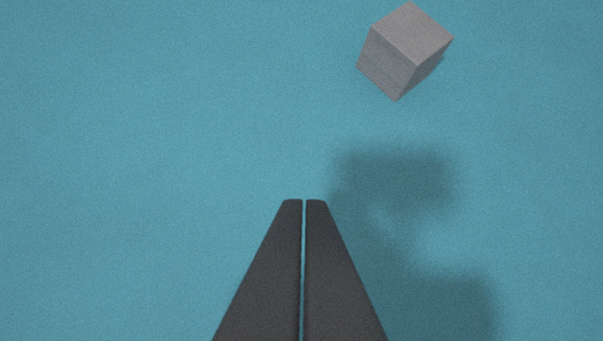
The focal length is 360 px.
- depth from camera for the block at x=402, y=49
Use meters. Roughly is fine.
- 0.22 meters
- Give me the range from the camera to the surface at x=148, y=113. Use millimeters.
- 222 millimeters
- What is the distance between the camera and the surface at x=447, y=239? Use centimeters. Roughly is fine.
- 21 centimeters
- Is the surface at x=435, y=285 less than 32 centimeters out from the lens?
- yes
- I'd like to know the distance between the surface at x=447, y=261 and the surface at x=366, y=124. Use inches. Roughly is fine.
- 4 inches
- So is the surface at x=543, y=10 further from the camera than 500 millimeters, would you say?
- no
